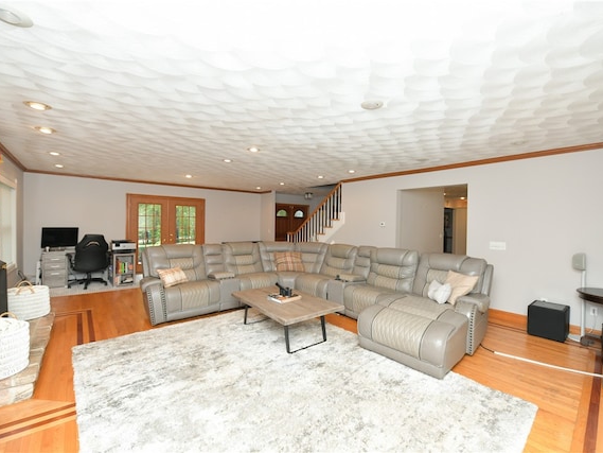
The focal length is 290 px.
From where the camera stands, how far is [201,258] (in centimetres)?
507

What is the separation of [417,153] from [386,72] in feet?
7.90

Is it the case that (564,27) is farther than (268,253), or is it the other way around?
(268,253)

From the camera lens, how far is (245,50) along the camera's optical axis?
174 centimetres

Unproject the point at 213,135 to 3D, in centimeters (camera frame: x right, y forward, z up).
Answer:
(-103, 344, 107)

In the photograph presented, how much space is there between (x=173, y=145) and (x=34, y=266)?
5085mm

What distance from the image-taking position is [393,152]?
13.4 ft

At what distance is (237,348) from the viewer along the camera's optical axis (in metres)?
3.28

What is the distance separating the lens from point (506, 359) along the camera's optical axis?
305cm

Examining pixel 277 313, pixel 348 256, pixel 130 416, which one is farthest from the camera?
pixel 348 256

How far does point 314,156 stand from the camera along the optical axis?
14.6 feet

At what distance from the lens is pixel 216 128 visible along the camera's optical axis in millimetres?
3211

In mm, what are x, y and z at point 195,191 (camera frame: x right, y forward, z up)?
(-3027, 8430, 1003)

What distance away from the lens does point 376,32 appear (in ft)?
5.05

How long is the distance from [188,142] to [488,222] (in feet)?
15.0

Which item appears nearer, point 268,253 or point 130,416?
point 130,416

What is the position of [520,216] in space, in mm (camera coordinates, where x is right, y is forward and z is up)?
(3223, 4160, 140)

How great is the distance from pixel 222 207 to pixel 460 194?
7124mm

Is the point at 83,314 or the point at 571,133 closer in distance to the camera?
the point at 571,133

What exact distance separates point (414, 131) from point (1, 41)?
10.8 ft

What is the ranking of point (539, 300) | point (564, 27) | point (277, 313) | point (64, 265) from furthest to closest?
point (64, 265), point (539, 300), point (277, 313), point (564, 27)

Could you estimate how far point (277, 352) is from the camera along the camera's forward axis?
316 centimetres

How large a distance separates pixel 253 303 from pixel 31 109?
291 centimetres
